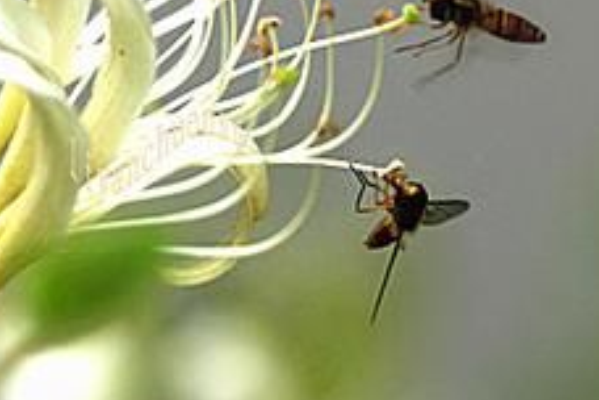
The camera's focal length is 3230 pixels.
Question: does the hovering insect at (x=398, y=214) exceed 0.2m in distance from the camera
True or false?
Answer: True

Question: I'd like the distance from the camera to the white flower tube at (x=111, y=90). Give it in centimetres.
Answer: 23.3cm

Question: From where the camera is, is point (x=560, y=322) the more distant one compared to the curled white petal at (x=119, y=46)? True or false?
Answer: True

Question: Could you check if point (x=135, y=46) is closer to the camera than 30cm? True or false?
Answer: True

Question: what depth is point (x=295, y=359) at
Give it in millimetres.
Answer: 305mm

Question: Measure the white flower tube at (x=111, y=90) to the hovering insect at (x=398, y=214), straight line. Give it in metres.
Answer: 0.058m

